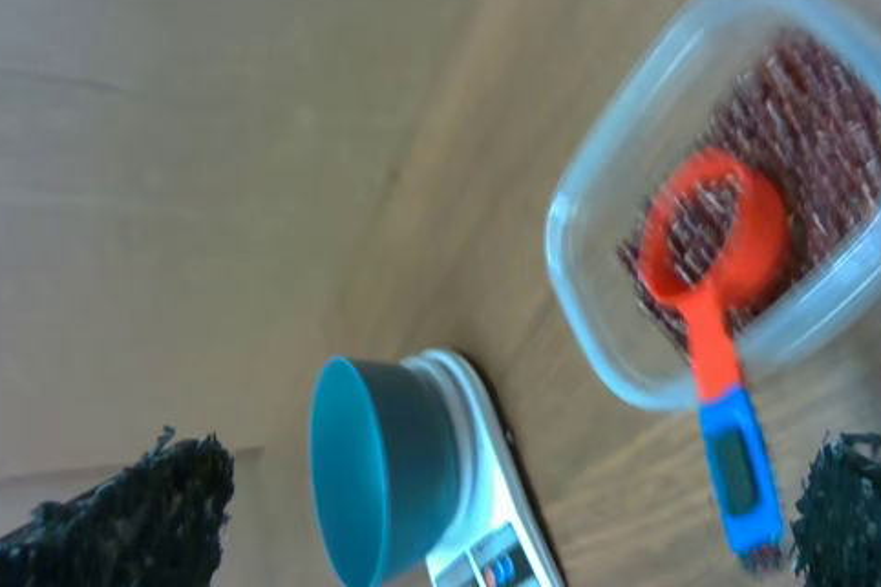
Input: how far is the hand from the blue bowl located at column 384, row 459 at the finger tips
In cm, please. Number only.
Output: 30.5
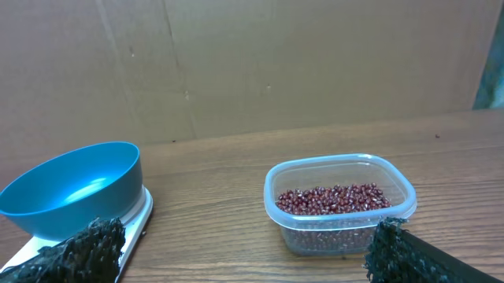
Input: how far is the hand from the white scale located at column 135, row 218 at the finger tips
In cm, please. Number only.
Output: 32.1
